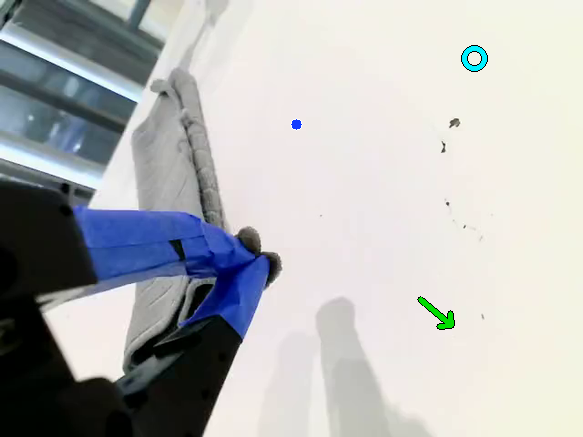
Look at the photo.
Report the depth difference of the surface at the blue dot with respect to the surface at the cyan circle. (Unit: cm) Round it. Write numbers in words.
Eight centimetres.

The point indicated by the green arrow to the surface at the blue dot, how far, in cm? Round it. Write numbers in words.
Fourteen centimetres.

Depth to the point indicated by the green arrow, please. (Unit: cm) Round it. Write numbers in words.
Twelve centimetres.

